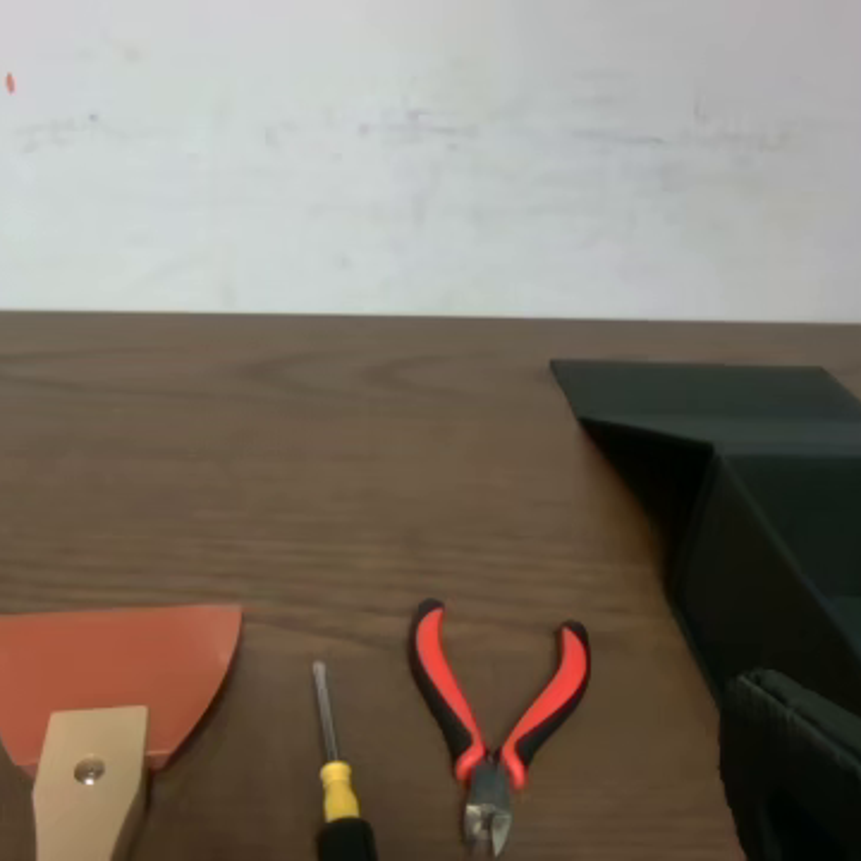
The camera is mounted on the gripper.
I'd like the distance from the camera to the wooden handle at pixel (89, 778).
A. 15.2 cm B. 42.7 cm C. 71.4 cm D. 25.5 cm
=> D
hmm, the wooden handle at pixel (89, 778)... left of my hand or right?
A. left B. right
=> A
In the wrist image, what vertical offset does the wooden handle at pixel (89, 778) have from the end effector's pointing axis?
A. up: 14.3 cm B. down: 14.3 cm
=> B
